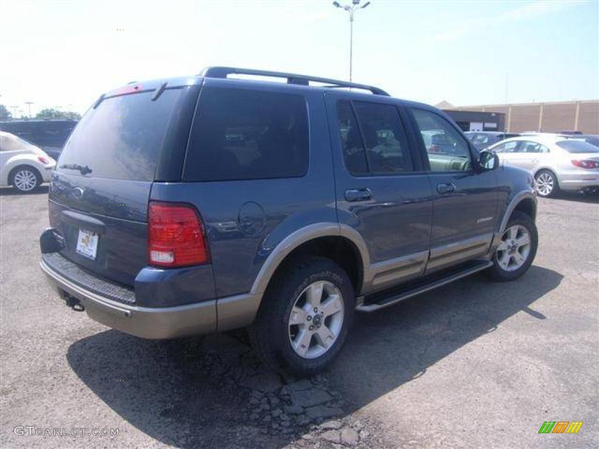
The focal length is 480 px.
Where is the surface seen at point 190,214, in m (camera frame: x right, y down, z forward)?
(-0.59, -0.06, 2.59)

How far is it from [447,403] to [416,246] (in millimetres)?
1324

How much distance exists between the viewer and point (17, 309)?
14.4ft

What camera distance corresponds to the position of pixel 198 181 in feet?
8.66

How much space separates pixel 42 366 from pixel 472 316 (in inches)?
140

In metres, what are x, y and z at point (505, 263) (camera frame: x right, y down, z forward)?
(2.28, 0.44, 5.30)

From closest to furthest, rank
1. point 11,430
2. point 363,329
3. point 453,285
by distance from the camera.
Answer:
point 11,430
point 363,329
point 453,285

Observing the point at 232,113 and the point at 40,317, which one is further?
the point at 40,317

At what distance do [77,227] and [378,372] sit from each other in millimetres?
2298

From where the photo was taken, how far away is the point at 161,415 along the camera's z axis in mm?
2857

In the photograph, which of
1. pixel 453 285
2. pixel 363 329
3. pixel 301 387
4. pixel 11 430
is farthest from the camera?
pixel 453 285

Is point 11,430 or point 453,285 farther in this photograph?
point 453,285

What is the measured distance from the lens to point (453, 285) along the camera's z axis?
532 cm

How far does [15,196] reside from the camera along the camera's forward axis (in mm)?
11656

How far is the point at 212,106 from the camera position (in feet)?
9.14

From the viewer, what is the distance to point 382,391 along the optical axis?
10.4 feet

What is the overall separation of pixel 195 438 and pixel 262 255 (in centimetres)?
109

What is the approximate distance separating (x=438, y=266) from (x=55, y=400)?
317 centimetres

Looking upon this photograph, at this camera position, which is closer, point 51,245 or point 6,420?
point 6,420

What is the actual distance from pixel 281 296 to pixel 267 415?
0.71 metres

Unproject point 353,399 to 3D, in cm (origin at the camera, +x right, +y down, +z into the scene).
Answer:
(34, 112, 308)

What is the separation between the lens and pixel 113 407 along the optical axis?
294cm

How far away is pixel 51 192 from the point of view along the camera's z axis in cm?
361
